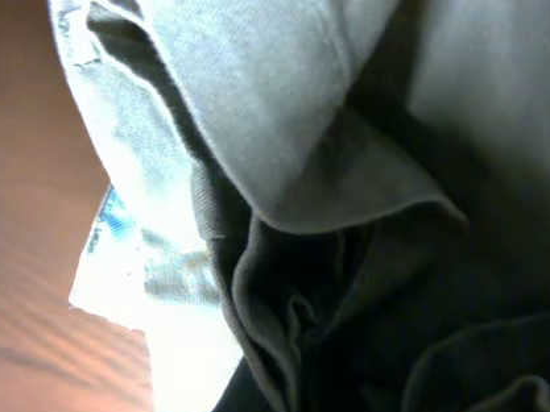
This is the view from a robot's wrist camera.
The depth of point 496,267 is 5 inches.
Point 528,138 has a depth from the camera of 5 inches.
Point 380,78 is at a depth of 5 inches.
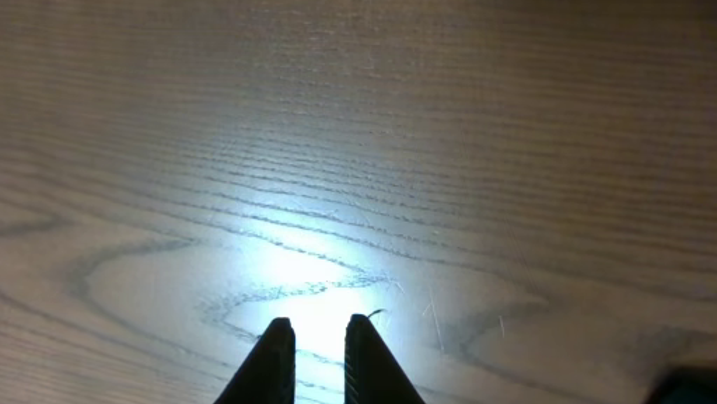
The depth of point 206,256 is 10 inches.
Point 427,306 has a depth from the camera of 10 inches.
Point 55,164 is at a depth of 10 inches.
